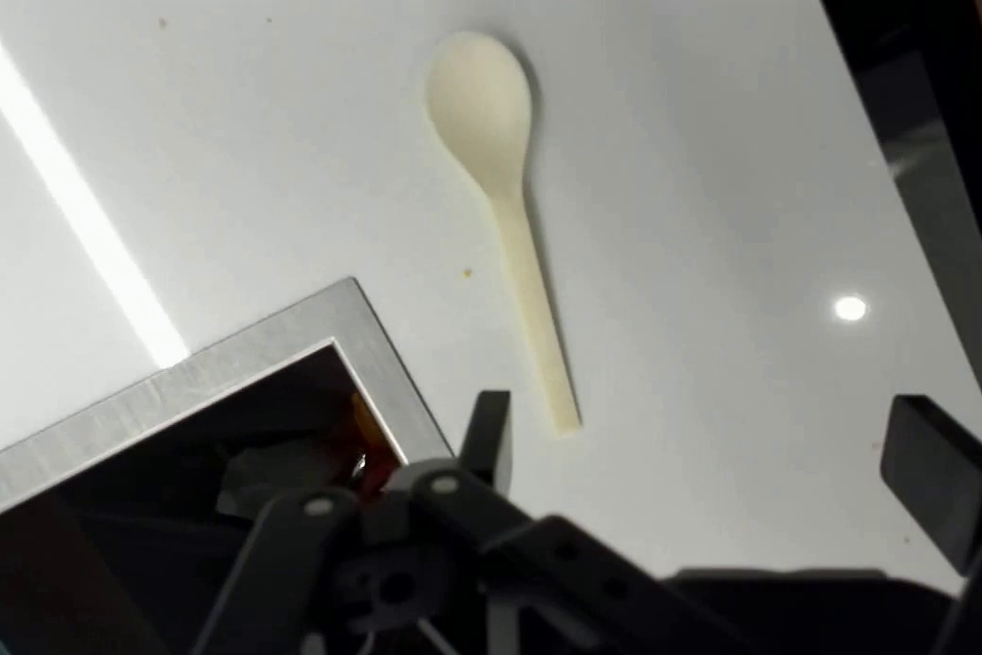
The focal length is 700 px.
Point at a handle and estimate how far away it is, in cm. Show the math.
Location: (520, 254)
Endpoints: (505, 197), (566, 432)
Span in pixels = sqrt((566 - 505)^2 + (432 - 197)^2) = 243 px
Real span: about 9.2 cm
Depth = focal length * real span / span in pixels = 700 * 9.2 / 243 = 26.5 cm
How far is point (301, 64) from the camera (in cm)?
24.5
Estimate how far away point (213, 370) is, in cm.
25.2
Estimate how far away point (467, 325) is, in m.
0.261
